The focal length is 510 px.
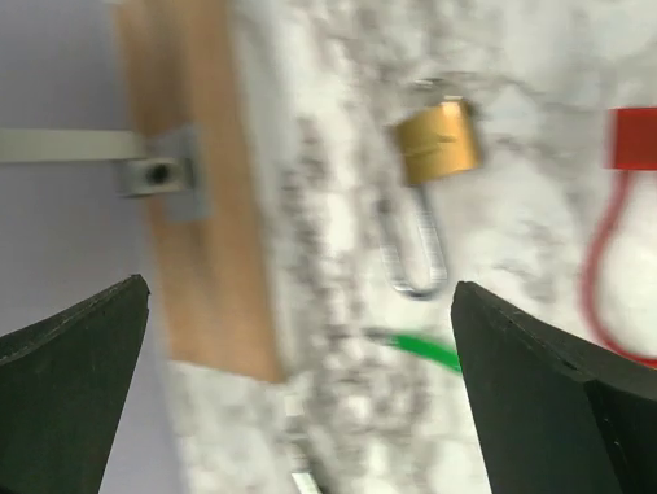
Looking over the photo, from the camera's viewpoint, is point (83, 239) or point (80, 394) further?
point (83, 239)

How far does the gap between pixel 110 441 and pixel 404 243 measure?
0.282 metres

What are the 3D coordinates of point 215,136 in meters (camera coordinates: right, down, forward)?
(-0.112, -0.110, 0.500)

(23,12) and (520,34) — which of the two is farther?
(23,12)

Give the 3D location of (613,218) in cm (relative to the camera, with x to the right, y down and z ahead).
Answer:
(15.7, -1.6, 28.0)

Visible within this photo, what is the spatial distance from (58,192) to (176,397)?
30.3 cm

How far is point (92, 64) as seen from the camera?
2.078 feet

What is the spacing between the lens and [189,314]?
59.2 cm

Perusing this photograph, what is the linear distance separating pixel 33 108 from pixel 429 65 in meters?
0.482

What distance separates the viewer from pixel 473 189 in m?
0.335

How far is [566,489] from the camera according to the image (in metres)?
0.084

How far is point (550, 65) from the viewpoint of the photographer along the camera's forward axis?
289mm

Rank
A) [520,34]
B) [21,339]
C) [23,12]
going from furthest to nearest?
1. [23,12]
2. [520,34]
3. [21,339]

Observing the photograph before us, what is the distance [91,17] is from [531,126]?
0.587 meters

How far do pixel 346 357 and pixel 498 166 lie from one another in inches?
8.35

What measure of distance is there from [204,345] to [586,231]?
0.429m

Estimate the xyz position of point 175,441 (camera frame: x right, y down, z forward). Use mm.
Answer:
(-212, 268, 703)

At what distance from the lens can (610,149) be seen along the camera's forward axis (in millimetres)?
259

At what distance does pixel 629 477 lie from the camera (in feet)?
0.222

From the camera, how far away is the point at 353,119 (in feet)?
1.293

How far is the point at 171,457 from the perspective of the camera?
0.700m

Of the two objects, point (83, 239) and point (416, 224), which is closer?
point (416, 224)

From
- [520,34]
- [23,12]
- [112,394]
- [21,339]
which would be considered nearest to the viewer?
[21,339]
